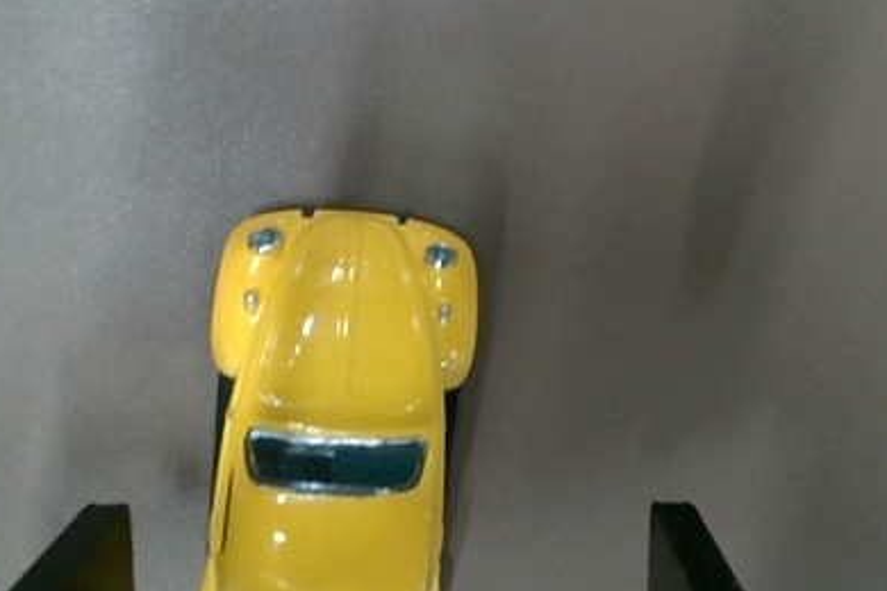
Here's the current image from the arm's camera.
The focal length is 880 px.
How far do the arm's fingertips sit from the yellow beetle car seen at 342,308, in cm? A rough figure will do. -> roughly 4 cm
